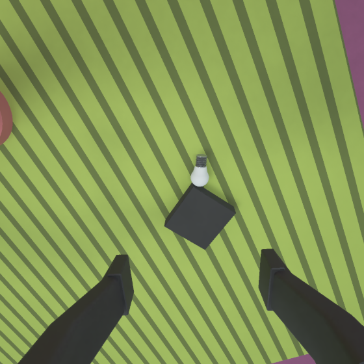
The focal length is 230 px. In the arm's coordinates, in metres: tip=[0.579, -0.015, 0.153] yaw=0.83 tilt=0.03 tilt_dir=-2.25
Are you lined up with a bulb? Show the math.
Bulb: at (200, 171)
Going straight down, the gripper lands at: (192, 168)
Offset right in the picture ≈ 0.009 m
Offset up in the picture ≈ 0.001 m
Picture right, in the arm's axes = (cos(yaw), sin(yaw)) = (cos(0.83), sin(0.83)) = (0.675, 0.738)
Picture up, in the arm's axes = (-sin(yaw), cos(yaw)) = (-0.738, 0.675)
Move = offset right × picture right + offset up × picture up = 0.009 × (0.675, 0.738) + 0.001 × (-0.738, 0.675) = (0.005, 0.007) m
Goal = tip + move = (0.579, -0.015) + (0.005, 0.007) = (0.584, -0.008) m
Distance to move = √(0.005² + 0.007²) = 0.009 m
Lined up (within 0.02 m)? 0.009 < 0.02, so yes
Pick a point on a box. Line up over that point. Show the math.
Box: at (199, 216)
Going straight down, the gripper lands at: (192, 168)
Offset right in the picture ≈ 0.007 m
Offset up in the picture ≈ -0.059 m
Picture right, in the arm's axes = (cos(yaw), sin(yaw)) = (cos(0.83), sin(0.83)) = (0.675, 0.738)
Picture up, in the arm's axes = (-sin(yaw), cos(yaw)) = (-0.738, 0.675)
Move = offset right × picture right + offset up × picture up = 0.007 × (0.675, 0.738) + (-0.059) × (-0.738, 0.675) = (0.048, -0.035) m
Goal = tip + move = (0.579, -0.015) + (0.048, -0.035) = (0.627, -0.050) m
Distance to move = √(0.048² + (-0.035)²) = 0.059 m
Lined up already (within 0.02 m)? 0.059 ≥ 0.02, so no
